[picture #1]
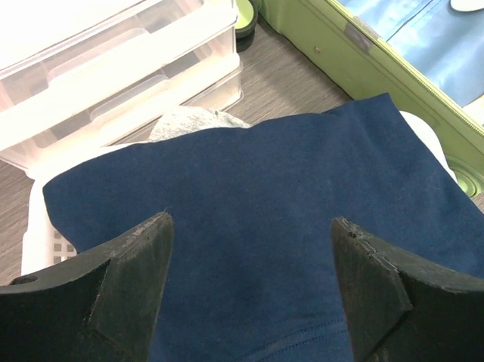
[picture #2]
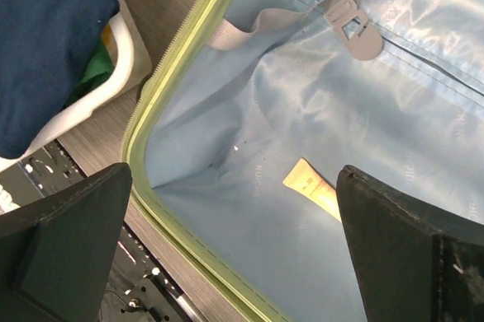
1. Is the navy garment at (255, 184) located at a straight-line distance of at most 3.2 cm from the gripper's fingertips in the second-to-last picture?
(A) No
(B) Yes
(A)
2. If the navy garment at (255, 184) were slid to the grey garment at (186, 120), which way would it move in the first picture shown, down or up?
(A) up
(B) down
(A)
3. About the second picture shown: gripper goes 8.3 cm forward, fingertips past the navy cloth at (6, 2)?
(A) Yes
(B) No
(B)
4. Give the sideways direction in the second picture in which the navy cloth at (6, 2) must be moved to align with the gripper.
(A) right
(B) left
(A)
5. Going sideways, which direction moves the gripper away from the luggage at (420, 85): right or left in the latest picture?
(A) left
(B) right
(A)
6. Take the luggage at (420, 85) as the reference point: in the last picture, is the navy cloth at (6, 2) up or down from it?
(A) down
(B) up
(B)
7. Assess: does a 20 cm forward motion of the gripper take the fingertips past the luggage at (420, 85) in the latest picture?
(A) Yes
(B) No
(A)
